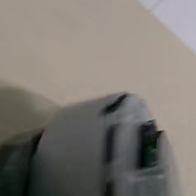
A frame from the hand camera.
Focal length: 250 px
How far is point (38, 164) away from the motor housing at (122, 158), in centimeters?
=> Approximately 2.7 centimeters.
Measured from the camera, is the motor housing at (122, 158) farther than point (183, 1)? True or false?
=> False.
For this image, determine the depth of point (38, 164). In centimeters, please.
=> Approximately 7.9 centimeters.
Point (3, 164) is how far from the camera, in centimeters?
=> Approximately 6.7 centimeters.
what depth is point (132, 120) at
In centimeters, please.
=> Approximately 8.8 centimeters.
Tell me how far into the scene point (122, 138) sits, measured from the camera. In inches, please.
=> Approximately 3.0 inches.
